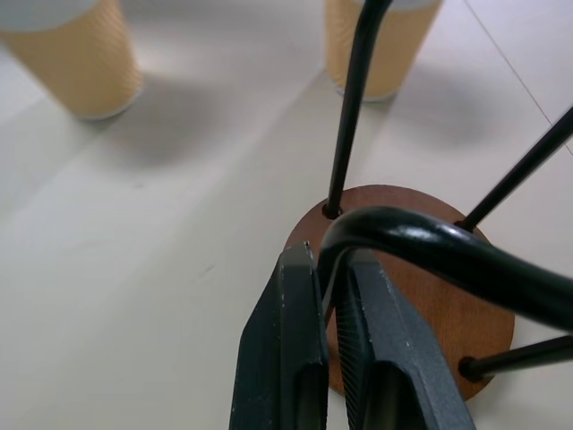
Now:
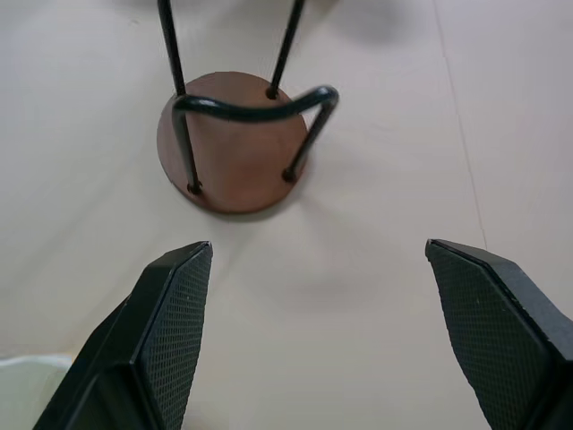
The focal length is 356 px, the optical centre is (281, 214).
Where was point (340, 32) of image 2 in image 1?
[409, 133]
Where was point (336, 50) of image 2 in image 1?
[409, 158]
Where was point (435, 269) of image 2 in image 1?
on the gripper
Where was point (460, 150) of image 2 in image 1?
out of view
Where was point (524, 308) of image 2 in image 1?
on the gripper
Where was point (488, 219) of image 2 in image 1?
out of view
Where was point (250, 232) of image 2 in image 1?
out of view
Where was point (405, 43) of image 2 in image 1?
[500, 127]
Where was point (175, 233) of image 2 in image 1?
out of view
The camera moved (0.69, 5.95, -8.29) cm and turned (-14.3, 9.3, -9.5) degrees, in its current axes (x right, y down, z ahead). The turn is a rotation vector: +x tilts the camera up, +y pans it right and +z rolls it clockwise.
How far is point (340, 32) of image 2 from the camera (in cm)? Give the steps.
In image 1: (409, 133)
Lens distortion: small
Without the rotation = (409, 133) rotated by (14.3, -9.3, 9.5) degrees = (374, 58)
Shift in x = 374 − 340 = 34 px
Pixels from centre = 374 − 281 = 93 px
Depth = (focal length × move right − pixels from centre × move ahead) ÷ shift = (356 × 0.69 − 93 × (-8.29)) ÷ 34 = (245.64 − (-770.97)) ÷ 34 = 1016.61 ÷ 34 = 29.9 cm
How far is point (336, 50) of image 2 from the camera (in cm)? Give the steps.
In image 1: (409, 158)
Lens distortion: small
Without the rotation = (409, 158) rotated by (14.3, -9.3, 9.5) degrees = (368, 85)
Shift in y = 85 − 50 = 35 px
Pixels from centre = 85 − 214 = -129 px
Depth = (focal length × move down − pixels from centre × move ahead) ÷ shift = (356 × 5.95 − (-129) × (-8.29)) ÷ 35 = (2118.2 − 1069.41) ÷ 35 = 1048.79 ÷ 35 = 30.0 cm
